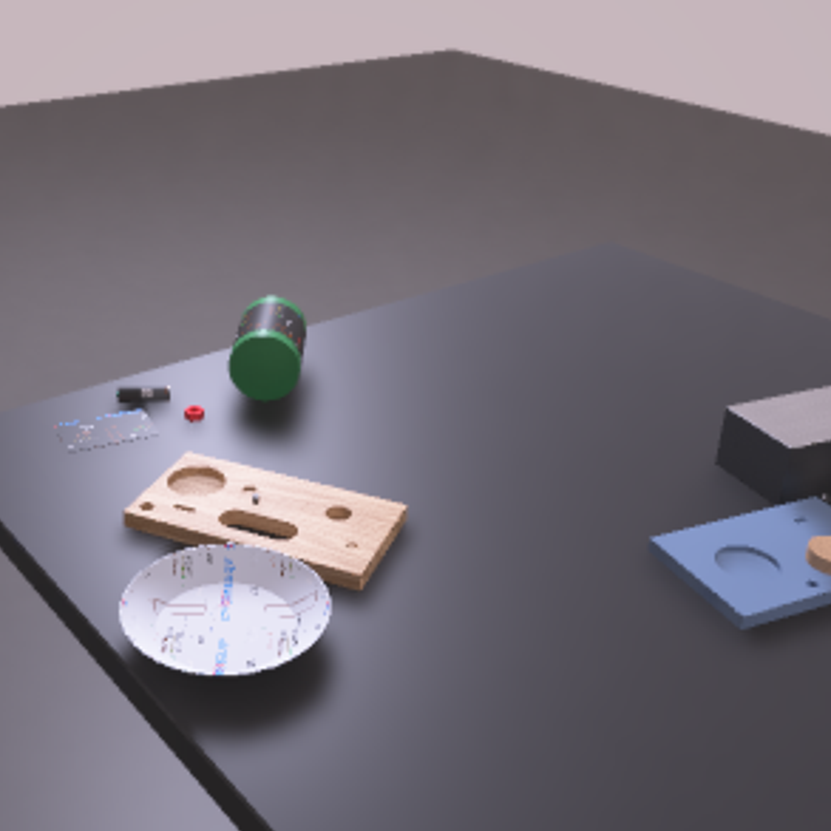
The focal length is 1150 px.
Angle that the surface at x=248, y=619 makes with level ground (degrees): 0
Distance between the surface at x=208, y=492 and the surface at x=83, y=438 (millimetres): 155
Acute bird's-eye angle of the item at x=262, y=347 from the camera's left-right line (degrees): 89
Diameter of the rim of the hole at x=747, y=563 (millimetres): 48
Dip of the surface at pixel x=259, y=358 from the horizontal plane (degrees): 90
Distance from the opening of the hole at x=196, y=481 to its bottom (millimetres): 9
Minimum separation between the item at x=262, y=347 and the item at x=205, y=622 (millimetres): 278
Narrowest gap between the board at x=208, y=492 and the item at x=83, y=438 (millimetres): 62
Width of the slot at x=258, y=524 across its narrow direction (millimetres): 26
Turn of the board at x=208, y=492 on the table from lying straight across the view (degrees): 19
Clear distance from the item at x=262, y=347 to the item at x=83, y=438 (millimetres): 89
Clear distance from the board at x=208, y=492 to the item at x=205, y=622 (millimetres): 12
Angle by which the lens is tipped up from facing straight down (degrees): 62
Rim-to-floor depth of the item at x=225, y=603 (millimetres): 19
